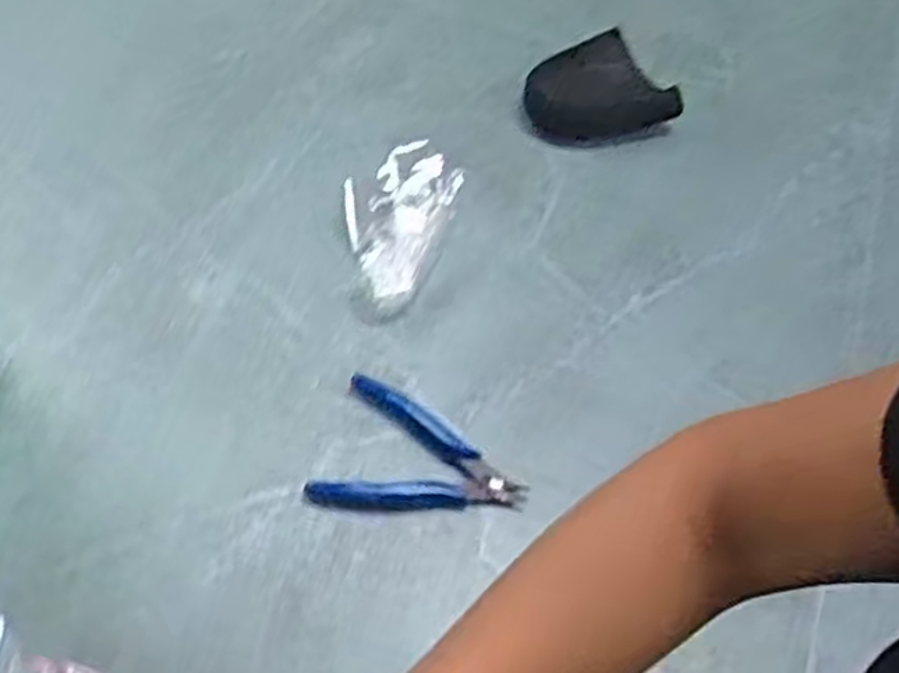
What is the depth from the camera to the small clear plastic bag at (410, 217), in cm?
67.6
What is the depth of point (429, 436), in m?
0.566
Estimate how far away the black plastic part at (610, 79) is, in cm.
78.0
